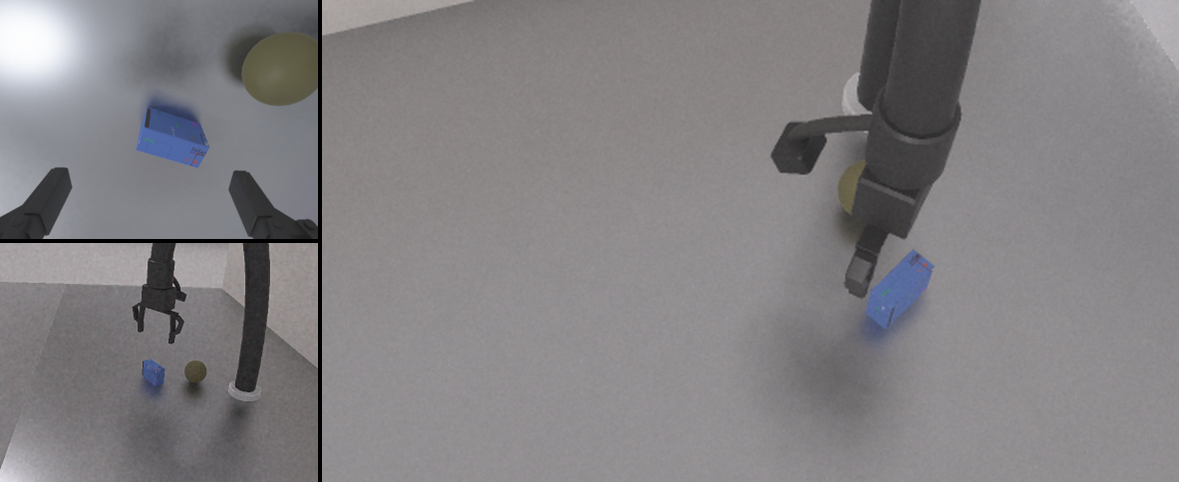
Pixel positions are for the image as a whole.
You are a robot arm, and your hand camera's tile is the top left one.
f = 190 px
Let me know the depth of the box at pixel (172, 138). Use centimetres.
Somewhere near 19.4 cm.
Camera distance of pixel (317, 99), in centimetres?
That's 23.0 cm.
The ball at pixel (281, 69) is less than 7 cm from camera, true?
No
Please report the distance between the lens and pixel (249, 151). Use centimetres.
Maybe 26.4 cm.
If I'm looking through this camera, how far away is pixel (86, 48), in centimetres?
It's about 20.7 cm away.
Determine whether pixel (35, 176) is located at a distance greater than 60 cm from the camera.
No
